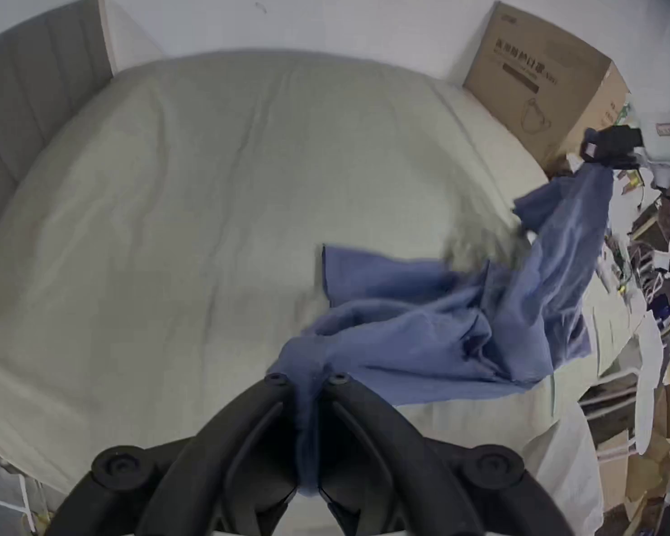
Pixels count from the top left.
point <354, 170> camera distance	38.2 centimeters
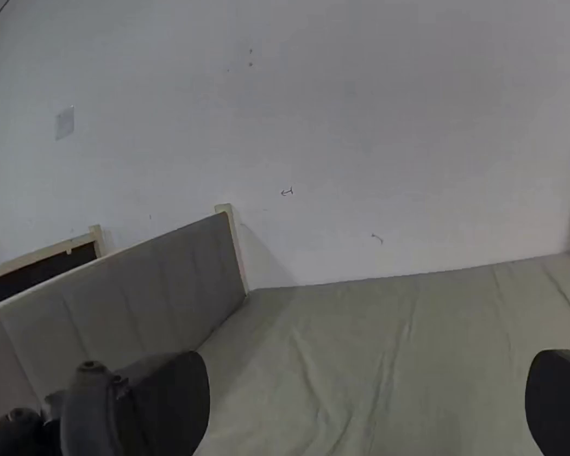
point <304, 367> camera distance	72.4 centimeters
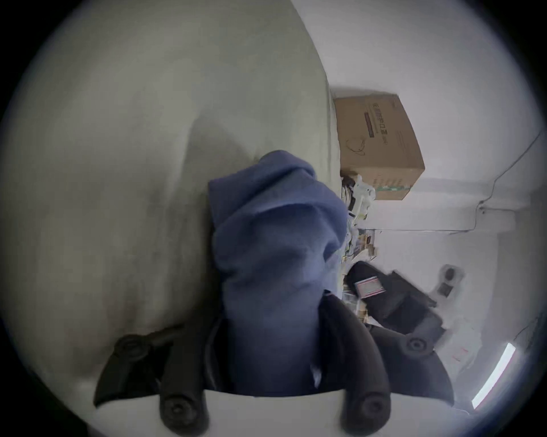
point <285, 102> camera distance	14.6 centimeters
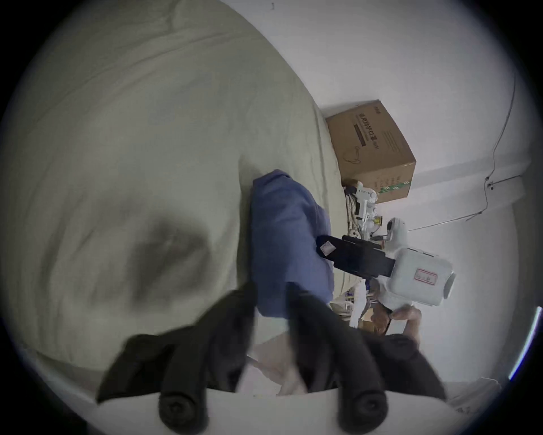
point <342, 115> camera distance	101.1 centimeters
